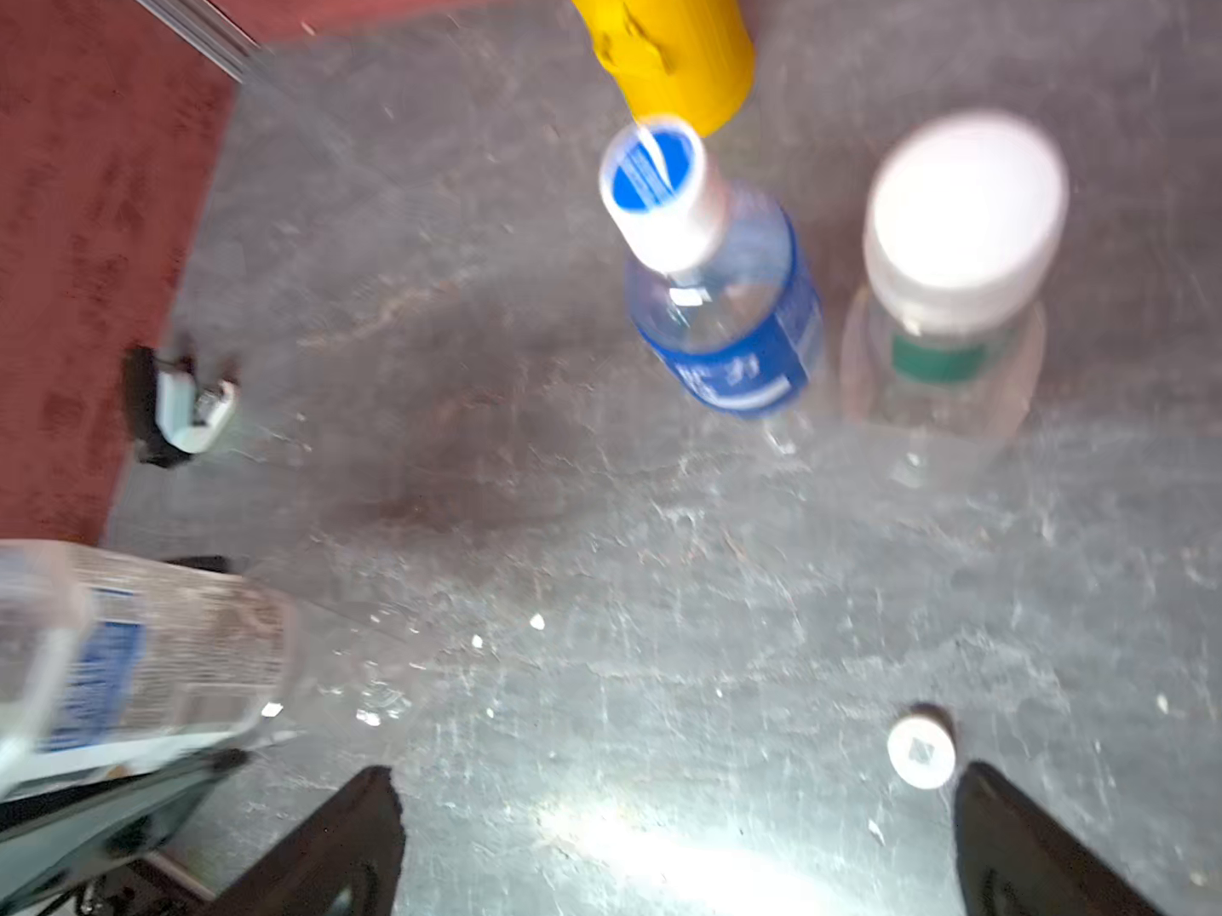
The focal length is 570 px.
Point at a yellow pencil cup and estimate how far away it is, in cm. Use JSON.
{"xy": [663, 22], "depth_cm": 31.6}
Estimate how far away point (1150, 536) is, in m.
0.268
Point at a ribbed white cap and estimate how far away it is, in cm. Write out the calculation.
Location: (663, 192)
Endpoints: (616, 223), (713, 166)
Apparent size = √((713 - 616)² + (223 - 166)²) = 113 px
Actual size ≈ 2.9 cm
Depth = focal length × actual size / apparent size = 570 × 2.9 / 113 = 14.6 cm
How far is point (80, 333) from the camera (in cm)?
57.1
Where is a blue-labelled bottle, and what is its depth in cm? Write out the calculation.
Location: (720, 288)
Endpoints: (626, 299), (795, 237)
Apparent size = √((795 - 626)² + (299 - 237)²) = 180 px
Actual size ≈ 5.9 cm
Depth = focal length × actual size / apparent size = 570 × 5.9 / 180 = 18.7 cm
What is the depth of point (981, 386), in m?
0.169
